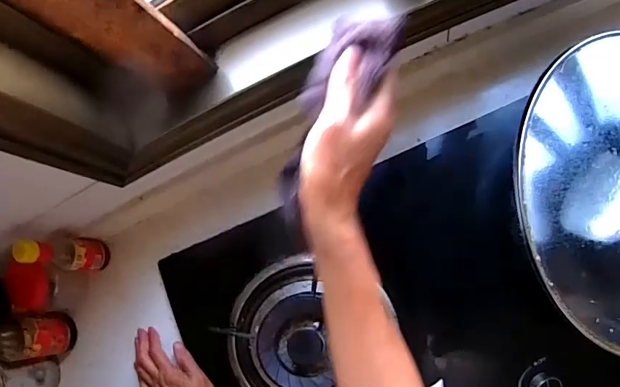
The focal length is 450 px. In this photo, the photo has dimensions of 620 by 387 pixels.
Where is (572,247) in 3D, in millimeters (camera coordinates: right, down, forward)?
(233, 44, 346)

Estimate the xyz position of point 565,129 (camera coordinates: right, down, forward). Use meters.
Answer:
(0.318, -0.080, 0.489)

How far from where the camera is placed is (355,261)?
1.046ft

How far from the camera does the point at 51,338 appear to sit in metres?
0.543

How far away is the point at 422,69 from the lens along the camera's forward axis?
0.517m

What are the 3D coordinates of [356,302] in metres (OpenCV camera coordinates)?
(0.035, 0.079, 0.324)

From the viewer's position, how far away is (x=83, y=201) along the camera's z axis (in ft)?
1.783

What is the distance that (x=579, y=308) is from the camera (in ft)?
1.116

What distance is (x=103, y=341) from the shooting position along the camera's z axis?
0.595m

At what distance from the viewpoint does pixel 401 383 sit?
0.322 m

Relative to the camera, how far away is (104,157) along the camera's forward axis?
426mm

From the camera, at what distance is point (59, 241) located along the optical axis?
545 millimetres
